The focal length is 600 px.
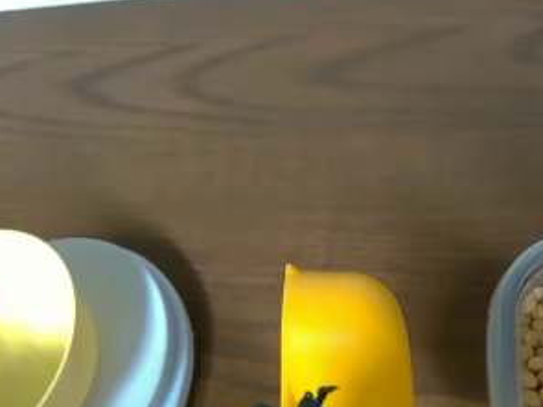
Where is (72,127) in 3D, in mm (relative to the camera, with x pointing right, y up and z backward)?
(-151, 57, -458)

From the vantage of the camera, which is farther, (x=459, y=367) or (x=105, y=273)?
(x=105, y=273)

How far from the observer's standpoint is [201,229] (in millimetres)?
379

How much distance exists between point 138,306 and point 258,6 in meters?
0.285

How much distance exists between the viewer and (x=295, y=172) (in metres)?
0.389

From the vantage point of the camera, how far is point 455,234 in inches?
13.39

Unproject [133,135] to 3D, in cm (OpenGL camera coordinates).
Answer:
(-10.0, 4.9, -44.0)

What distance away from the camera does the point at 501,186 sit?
352 millimetres

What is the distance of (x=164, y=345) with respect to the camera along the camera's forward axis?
0.298 m

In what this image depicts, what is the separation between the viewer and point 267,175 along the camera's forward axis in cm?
39.2

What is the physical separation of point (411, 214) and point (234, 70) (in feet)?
0.602

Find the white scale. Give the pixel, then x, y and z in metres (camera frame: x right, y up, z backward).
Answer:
(140, 402), at (-0.063, -0.097, -0.284)

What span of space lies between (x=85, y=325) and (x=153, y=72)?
0.252m

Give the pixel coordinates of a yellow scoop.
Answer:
(346, 372)

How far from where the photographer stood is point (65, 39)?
0.523 meters

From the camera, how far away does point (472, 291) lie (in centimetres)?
31.8

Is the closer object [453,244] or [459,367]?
[459,367]

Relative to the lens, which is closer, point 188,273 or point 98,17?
point 188,273

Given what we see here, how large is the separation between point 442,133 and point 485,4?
12.2 centimetres
